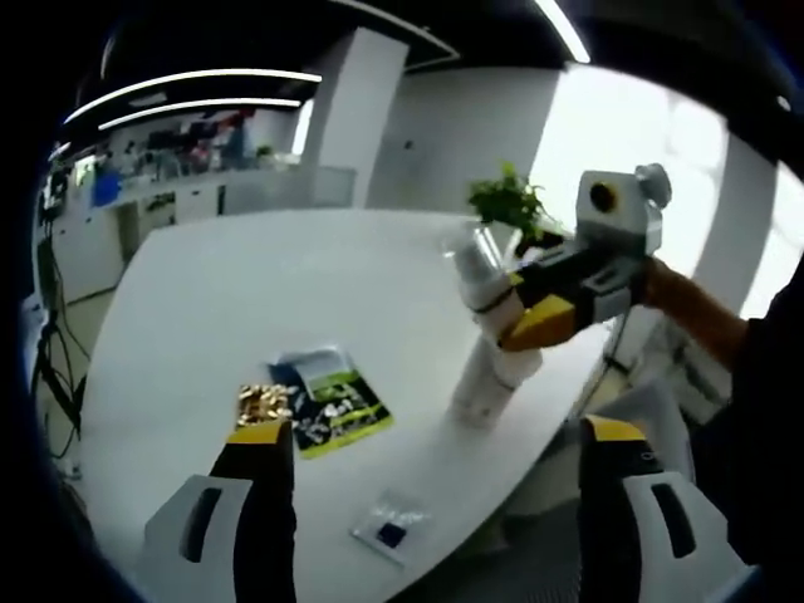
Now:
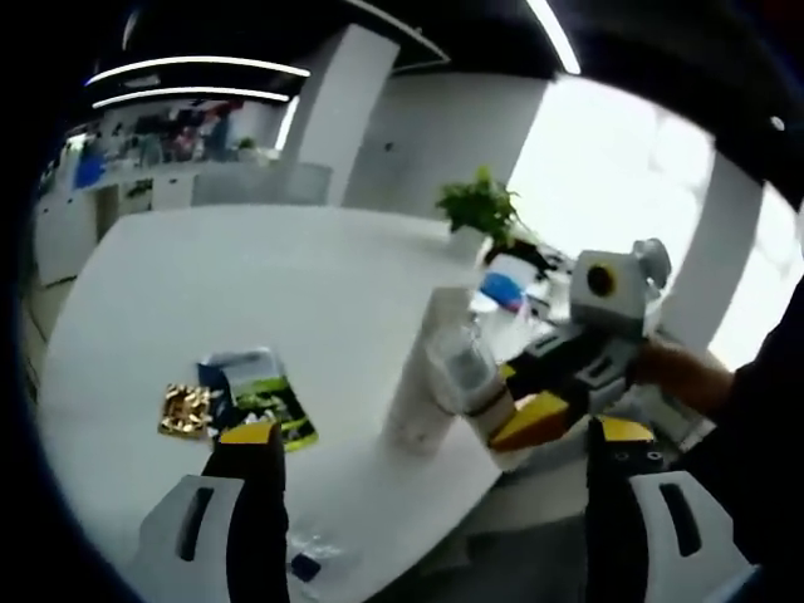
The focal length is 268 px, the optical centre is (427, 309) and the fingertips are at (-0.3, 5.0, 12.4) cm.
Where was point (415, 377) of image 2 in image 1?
[479, 359]
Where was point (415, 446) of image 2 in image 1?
[480, 420]
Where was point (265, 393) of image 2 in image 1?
[339, 386]
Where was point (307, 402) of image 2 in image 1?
[379, 390]
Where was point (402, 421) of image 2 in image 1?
[468, 399]
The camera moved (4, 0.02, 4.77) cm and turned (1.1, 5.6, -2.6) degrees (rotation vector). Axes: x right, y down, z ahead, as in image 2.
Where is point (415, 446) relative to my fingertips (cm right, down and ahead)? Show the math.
Match in image 1: (480, 420)
Lens distortion: too large to triangulate
Estimated depth ≈ 26.2 cm
Right of the camera ≈ -1.4 cm
Down from the camera ≈ 14.8 cm
Offset = (right, down, depth) − fingertips = (-1.4, 14.8, 26.2) − (-0.3, 5.0, 12.4) = (-1.1, 9.8, 13.8) cm
Would the fingertips close on that exact spot? no
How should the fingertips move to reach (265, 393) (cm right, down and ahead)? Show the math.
Match in image 1: (339, 386)
Lens distortion: too large to triangulate
Estimated depth ≈ 25.2 cm
Right of the camera ≈ -18.4 cm
Down from the camera ≈ 9.6 cm
Offset = (right, down, depth) − fingertips = (-18.4, 9.6, 25.2) − (-0.3, 5.0, 12.4) = (-18.1, 4.6, 12.8) cm
Would the fingertips close on that exact spot? no
